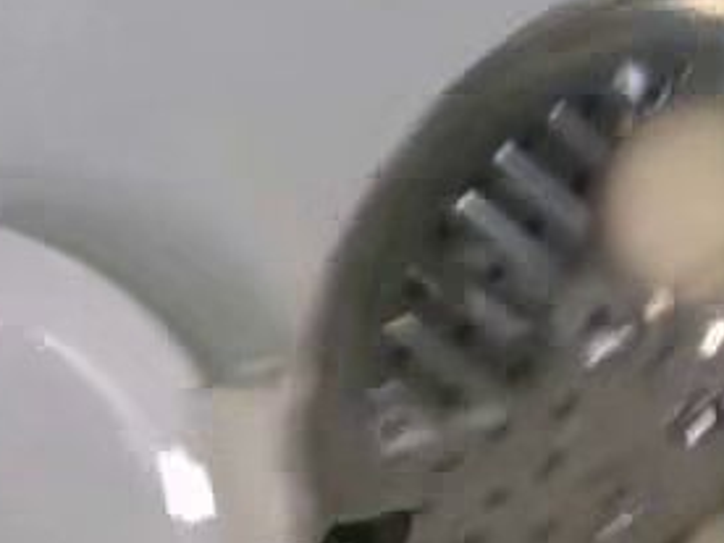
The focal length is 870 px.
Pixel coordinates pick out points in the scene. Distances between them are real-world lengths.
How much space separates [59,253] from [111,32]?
0.11 meters

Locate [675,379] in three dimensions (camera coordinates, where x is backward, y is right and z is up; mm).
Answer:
(-319, 121, -41)

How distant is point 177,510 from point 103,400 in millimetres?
69

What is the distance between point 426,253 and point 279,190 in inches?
6.68

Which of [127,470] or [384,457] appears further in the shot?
[127,470]

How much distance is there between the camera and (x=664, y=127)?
29.1 cm

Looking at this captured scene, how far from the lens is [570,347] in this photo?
12.65 inches

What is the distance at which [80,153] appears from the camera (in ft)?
1.56

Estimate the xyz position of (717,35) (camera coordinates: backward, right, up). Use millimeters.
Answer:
(-299, 127, 86)

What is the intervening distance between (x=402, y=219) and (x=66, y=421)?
254mm

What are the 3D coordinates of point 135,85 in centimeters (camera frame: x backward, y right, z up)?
(-47.2, -10.8, 9.1)

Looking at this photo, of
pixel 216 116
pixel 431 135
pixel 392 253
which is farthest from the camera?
pixel 216 116

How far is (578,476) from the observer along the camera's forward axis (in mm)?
327

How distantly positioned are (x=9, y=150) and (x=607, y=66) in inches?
12.20

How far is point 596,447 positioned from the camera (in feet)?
1.07

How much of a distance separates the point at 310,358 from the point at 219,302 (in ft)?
0.74

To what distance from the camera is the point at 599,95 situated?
1.017 feet

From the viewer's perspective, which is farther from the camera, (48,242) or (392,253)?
(48,242)

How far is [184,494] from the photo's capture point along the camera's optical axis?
1.564 ft

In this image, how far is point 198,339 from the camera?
48.3 cm

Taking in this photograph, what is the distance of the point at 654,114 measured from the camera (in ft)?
1.00

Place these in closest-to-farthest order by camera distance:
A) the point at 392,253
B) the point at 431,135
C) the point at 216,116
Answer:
1. the point at 431,135
2. the point at 392,253
3. the point at 216,116

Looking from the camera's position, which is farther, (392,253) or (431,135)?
(392,253)
